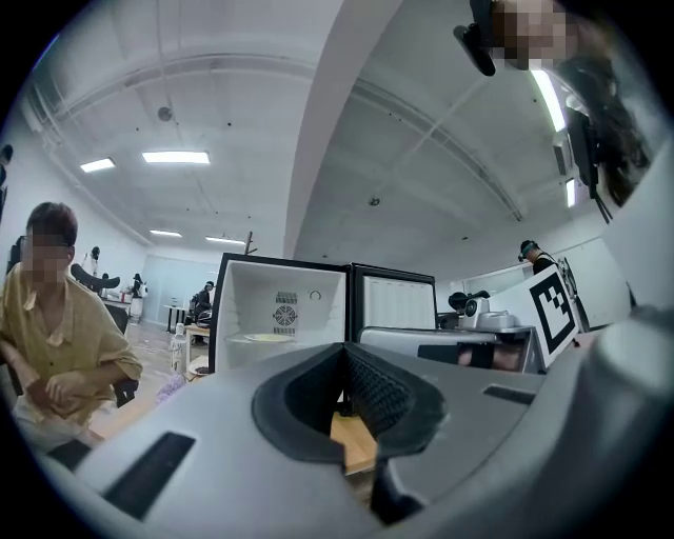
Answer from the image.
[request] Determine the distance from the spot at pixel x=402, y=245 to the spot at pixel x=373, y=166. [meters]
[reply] 2.78 m
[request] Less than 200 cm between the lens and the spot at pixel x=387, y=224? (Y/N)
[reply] N
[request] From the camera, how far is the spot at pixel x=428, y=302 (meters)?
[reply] 0.58 m
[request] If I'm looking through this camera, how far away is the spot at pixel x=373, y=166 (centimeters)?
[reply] 234 cm
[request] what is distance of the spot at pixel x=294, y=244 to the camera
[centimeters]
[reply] 262 cm
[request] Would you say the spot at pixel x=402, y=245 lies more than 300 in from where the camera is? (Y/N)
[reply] N
